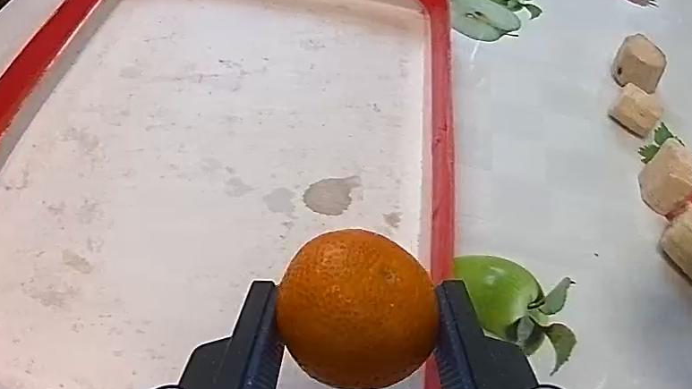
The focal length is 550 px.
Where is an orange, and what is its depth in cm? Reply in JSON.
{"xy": [355, 312], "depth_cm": 10.3}
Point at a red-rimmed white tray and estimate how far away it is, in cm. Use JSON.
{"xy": [216, 103], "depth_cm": 26.8}
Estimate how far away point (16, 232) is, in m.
0.200
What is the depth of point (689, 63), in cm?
37.9
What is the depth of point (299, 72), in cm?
29.3
